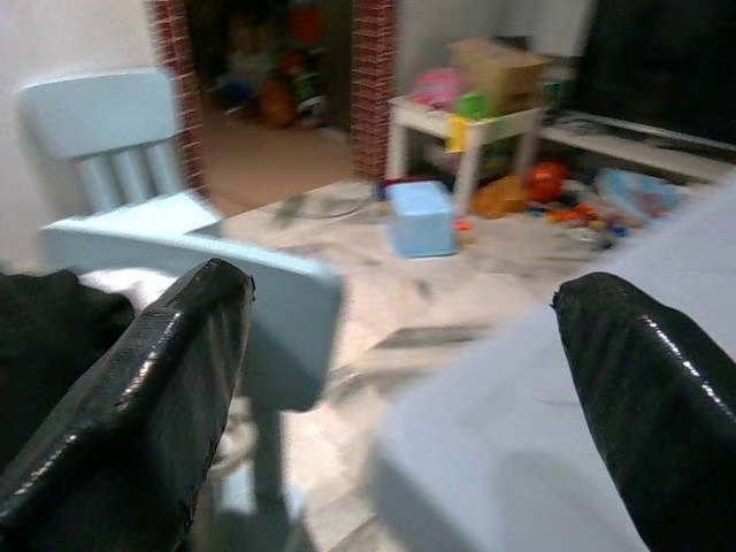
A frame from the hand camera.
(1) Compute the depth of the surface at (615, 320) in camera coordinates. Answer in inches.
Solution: 3.1in
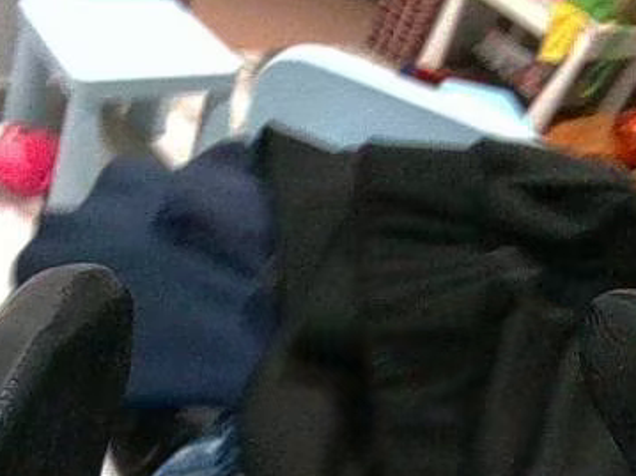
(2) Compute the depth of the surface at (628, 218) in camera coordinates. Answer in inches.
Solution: 11.1in
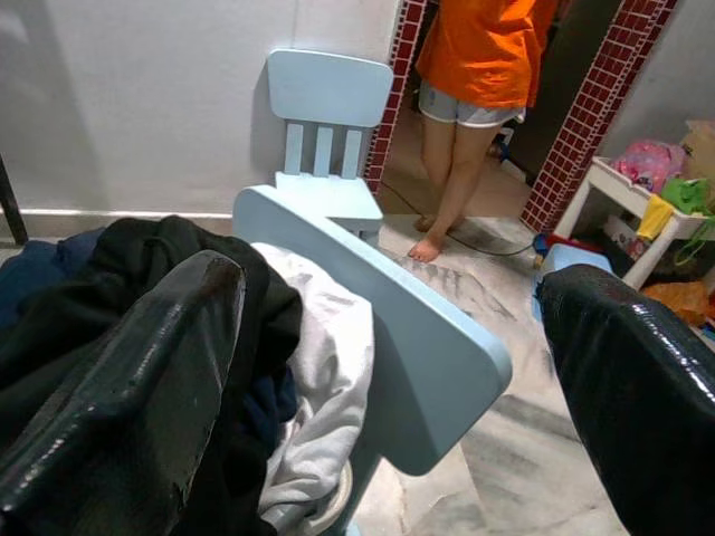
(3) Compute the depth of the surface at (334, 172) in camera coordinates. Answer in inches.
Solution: 58.3in
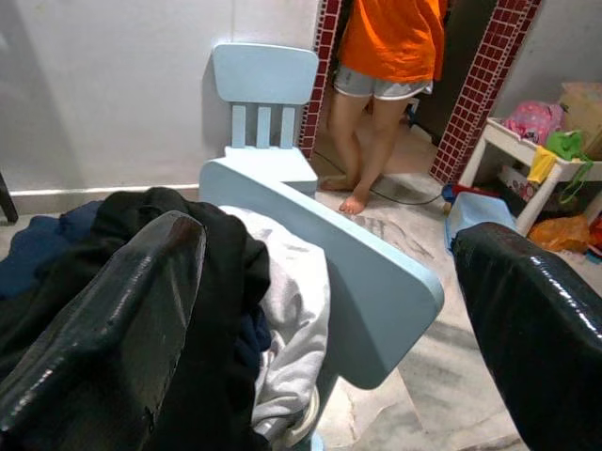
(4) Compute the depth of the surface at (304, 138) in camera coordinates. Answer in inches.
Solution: 60.8in
